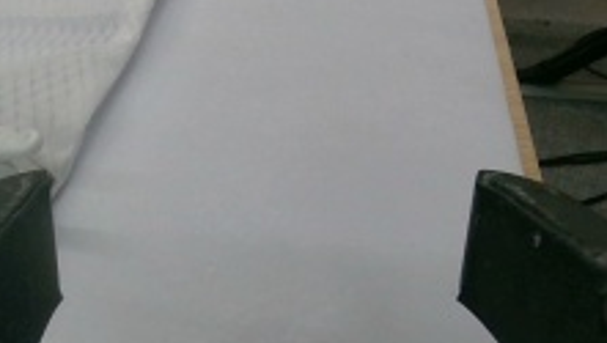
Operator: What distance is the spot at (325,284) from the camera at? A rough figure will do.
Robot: 0.18 meters
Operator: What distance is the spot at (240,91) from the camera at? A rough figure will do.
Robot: 0.26 meters
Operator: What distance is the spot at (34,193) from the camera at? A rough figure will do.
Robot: 0.09 meters
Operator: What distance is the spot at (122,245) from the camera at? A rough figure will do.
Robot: 0.19 meters
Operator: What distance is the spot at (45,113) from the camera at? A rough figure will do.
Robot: 0.24 meters
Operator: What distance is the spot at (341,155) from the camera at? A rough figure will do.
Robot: 0.23 meters
